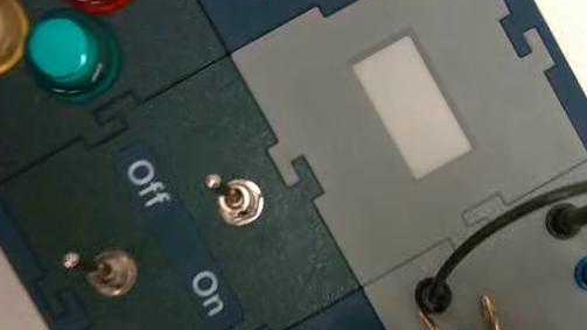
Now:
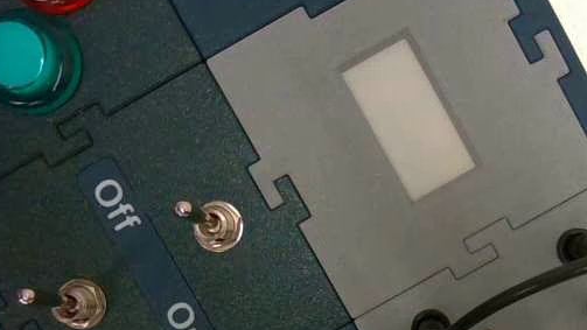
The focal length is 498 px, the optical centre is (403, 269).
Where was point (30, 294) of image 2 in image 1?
[75, 258]
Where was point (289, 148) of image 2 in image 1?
[306, 132]
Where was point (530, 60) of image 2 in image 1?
[520, 54]
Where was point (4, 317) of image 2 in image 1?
[42, 285]
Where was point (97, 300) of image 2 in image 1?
[129, 269]
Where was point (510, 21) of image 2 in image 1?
[501, 20]
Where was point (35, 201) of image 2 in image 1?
[74, 179]
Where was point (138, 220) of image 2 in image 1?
[167, 197]
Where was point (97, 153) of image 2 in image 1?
[131, 136]
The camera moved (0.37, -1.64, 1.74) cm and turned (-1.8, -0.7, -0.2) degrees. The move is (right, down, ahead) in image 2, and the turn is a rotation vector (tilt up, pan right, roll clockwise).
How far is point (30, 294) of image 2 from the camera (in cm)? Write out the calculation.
Same point in image 1: (75, 258)
Lens distortion: small
Without the rotation = (75, 258) rotated by (1.8, 0.7, 0.2) degrees = (83, 241)
Disparity in x = 83 - 30 = 53 px
Pixels from centre = 83 - 403 = -320 px
Depth = (focal length · move right - pixels from centre · move ahead) / disparity = (498 · 0.37 - (-320) · 1.74) / 53 = (184.26 - (-556.8)) / 53 = 741.06 / 53 = 14.0 cm
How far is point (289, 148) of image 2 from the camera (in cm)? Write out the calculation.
Same point in image 1: (306, 132)
Lens distortion: small
Without the rotation = (306, 132) rotated by (1.8, 0.7, 0.2) degrees = (312, 115)
Disparity in y = 115 - 148 = -33 px
Pixels from centre = 115 - 269 = -154 px
Depth = (focal length · move down - pixels from centre · move ahead) / disparity = (498 · (-1.64) - (-154) · 1.74) / (-33) = (-816.72 - (-267.96)) / (-33) = -548.76 / (-33) = 16.6 cm
